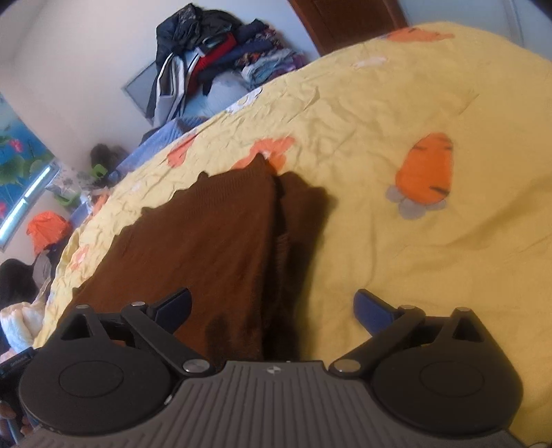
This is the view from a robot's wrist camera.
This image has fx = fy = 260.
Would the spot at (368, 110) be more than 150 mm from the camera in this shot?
yes
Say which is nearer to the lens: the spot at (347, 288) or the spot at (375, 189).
spot at (347, 288)
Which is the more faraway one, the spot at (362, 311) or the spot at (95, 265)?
spot at (95, 265)
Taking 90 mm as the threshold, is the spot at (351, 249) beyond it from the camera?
yes
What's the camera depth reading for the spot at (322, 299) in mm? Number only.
159
